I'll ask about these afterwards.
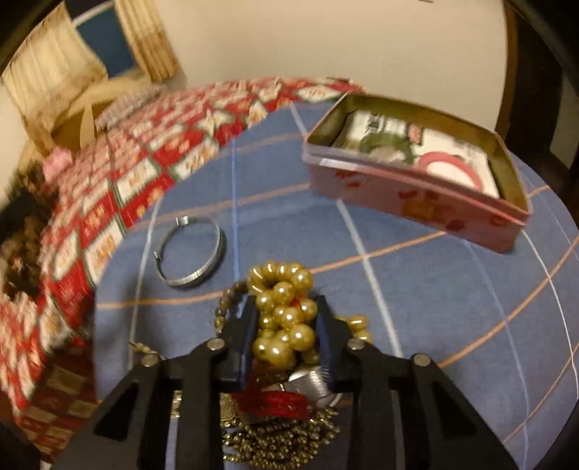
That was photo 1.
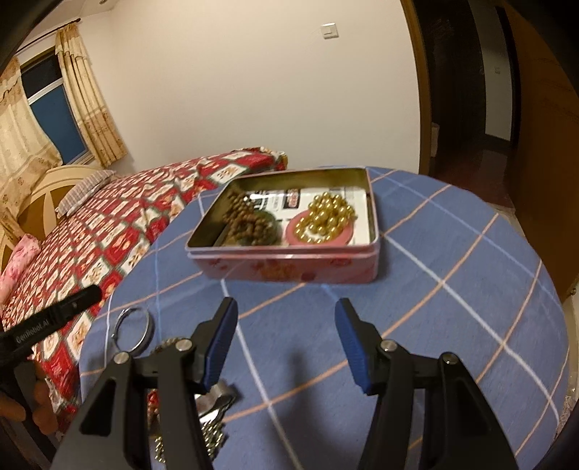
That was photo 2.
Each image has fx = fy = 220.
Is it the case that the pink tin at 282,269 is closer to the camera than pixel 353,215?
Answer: Yep.
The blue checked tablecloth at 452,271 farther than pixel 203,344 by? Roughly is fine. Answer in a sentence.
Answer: It's 92 millimeters farther away.
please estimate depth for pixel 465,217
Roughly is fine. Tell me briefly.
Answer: Around 202 millimeters.
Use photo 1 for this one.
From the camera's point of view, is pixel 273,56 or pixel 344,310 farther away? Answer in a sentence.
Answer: Pixel 273,56 is farther.
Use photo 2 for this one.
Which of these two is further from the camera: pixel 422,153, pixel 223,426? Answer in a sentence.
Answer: Pixel 422,153, it's more distant.
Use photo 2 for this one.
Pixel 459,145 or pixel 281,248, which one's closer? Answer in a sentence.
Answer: The nearer one is pixel 281,248.
